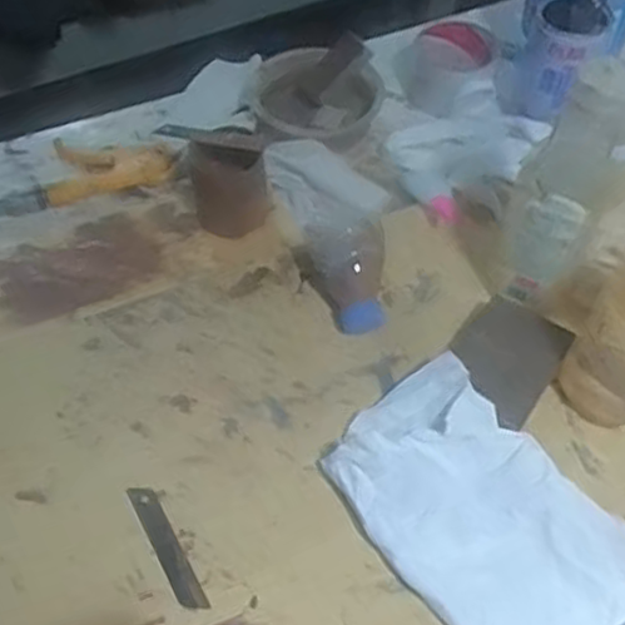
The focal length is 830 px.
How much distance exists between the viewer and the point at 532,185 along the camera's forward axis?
60.8 centimetres

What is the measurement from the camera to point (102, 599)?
52.3cm

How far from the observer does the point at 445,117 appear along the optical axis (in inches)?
31.94

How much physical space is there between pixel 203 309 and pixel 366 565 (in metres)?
0.246

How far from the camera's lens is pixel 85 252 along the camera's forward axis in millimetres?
722

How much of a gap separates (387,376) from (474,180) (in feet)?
0.728

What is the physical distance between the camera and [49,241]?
0.735m

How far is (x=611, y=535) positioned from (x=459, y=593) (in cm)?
10.9

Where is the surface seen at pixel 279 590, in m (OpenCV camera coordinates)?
(-0.021, 0.185, 0.539)

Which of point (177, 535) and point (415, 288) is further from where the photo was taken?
point (415, 288)

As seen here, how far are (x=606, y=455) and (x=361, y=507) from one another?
0.189 metres

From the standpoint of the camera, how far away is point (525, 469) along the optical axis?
1.858ft

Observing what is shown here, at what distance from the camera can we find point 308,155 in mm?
779

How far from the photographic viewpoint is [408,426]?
1.963 ft

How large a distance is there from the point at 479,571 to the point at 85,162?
501 millimetres

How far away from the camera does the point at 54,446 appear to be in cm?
59.2

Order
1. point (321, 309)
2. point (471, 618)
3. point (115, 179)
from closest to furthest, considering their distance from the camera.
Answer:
point (471, 618)
point (321, 309)
point (115, 179)

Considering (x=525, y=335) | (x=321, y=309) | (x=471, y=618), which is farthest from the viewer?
(x=321, y=309)

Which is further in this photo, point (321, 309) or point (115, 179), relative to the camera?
point (115, 179)

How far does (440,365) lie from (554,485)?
0.114 m

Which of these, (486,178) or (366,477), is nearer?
(366,477)

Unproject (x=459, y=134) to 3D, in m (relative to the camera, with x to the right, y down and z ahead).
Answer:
(0.137, -0.166, 0.803)

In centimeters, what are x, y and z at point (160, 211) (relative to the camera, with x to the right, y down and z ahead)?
(-13.9, -9.3, 75.6)
